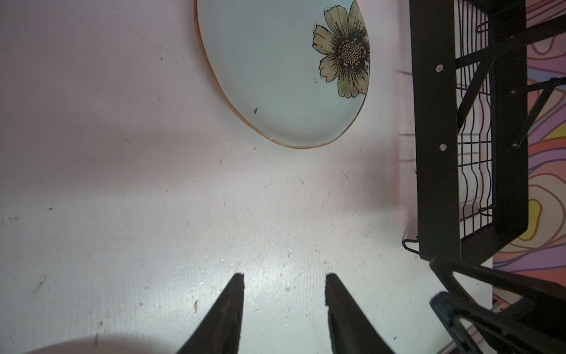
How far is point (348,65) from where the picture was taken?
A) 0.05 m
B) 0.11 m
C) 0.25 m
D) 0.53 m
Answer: C)
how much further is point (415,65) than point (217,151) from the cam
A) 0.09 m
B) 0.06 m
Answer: A)
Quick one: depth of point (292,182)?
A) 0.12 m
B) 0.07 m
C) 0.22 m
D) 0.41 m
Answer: C)
